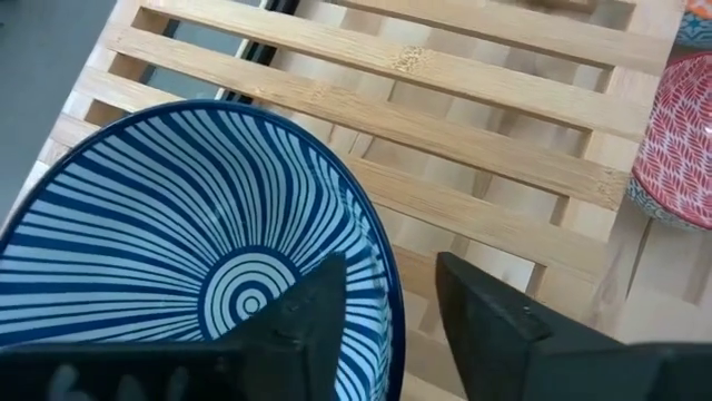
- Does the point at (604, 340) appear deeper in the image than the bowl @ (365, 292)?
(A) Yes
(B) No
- B
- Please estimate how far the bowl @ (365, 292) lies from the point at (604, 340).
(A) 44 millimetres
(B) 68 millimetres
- B
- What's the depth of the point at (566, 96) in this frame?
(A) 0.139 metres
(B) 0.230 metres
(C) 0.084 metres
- A
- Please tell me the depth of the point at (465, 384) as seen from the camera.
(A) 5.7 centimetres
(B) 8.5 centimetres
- B
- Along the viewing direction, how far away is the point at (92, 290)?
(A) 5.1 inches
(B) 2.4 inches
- A
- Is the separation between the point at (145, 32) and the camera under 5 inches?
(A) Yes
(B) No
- B
